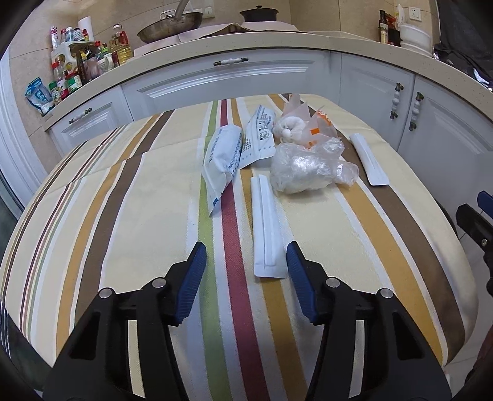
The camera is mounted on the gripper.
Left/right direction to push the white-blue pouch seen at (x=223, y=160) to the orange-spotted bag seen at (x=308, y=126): right.
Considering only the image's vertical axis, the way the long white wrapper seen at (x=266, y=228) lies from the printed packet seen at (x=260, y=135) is down.
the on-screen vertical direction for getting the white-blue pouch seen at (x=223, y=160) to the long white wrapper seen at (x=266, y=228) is down
